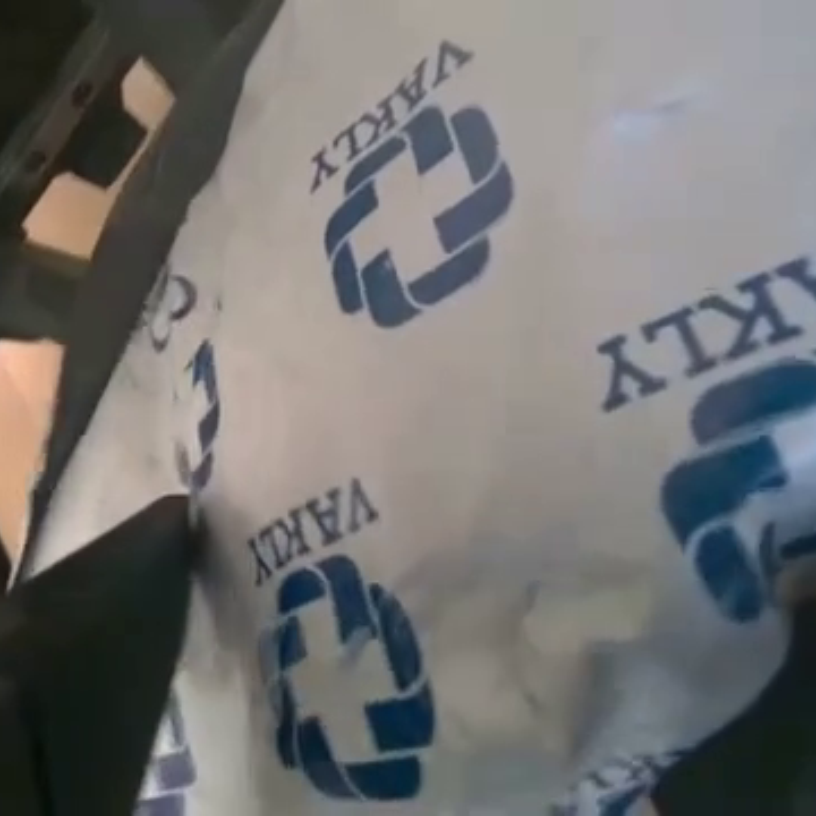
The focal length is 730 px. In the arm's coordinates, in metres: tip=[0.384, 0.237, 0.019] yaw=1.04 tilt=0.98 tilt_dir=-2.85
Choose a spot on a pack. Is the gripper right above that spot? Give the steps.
Pack: pixel (554, 341)
Going straight down, the gripper lands at: (389, 529)
Offset right in the image ≈ 0.039 m
Offset up in the image ≈ 0.016 m
Image right, in the arm's axes = (cos(yaw), sin(yaw)) = (cos(1.04), sin(1.04)) = (0.506, 0.862)
Image up, in the arm's axes = (-sin(yaw), cos(yaw)) = (-0.862, 0.506)
Move = offset right × image right + offset up × image up = 0.039 × (0.506, 0.862) + 0.016 × (-0.862, 0.506) = (0.006, 0.042) m
Target = tip + move = (0.384, 0.237) + (0.006, 0.042) = (0.390, 0.279) m
Length of the move = √(0.006² + 0.042²) = 0.042 m
Lined up (within 0.02 m)? 0.042 ≥ 0.02, so no
